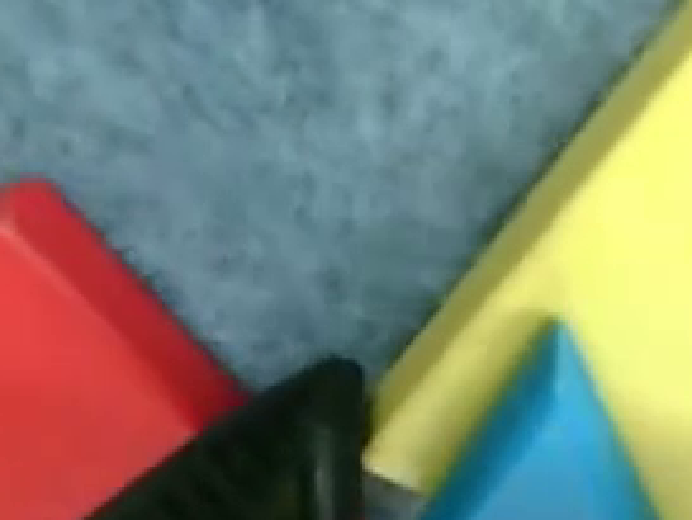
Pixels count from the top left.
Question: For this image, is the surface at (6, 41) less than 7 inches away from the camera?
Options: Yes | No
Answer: Yes

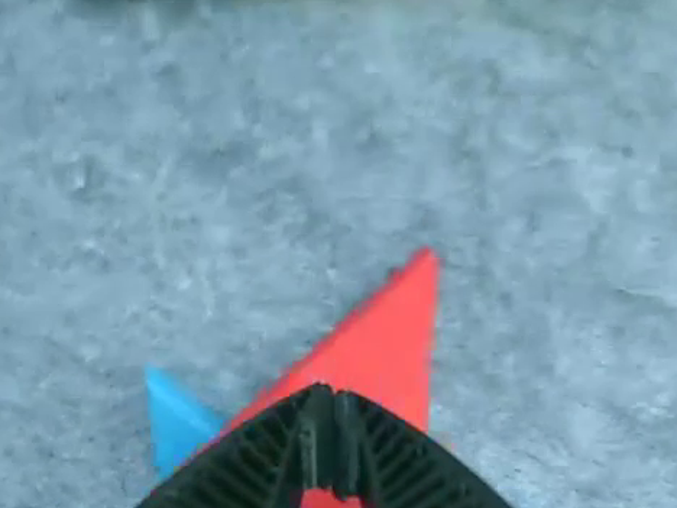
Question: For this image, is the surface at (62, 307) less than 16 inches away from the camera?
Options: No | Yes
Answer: Yes

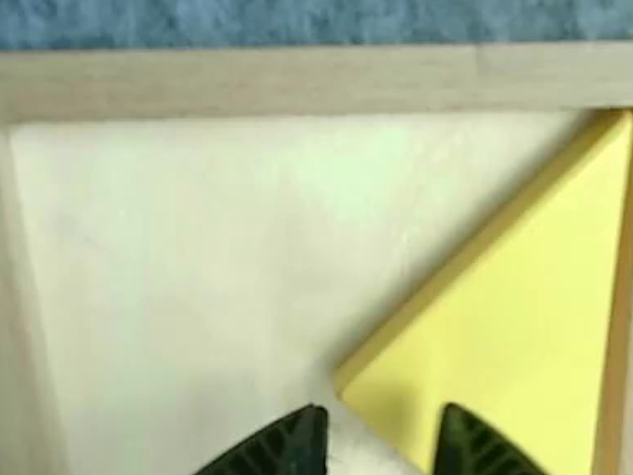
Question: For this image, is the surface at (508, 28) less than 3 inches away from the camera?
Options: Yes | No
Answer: No

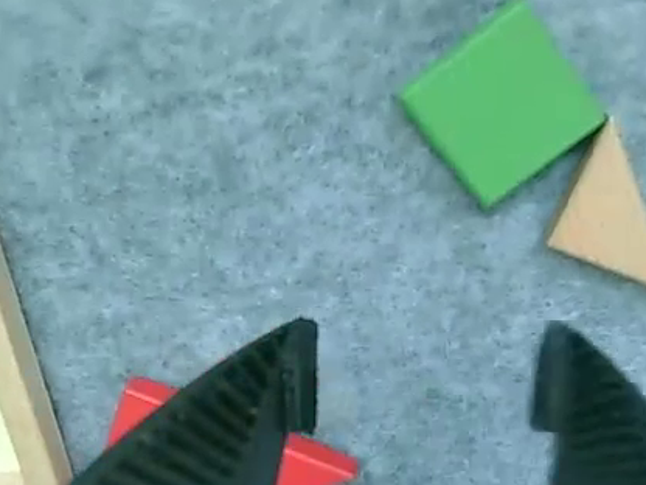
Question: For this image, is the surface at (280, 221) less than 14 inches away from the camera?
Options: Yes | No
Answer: Yes

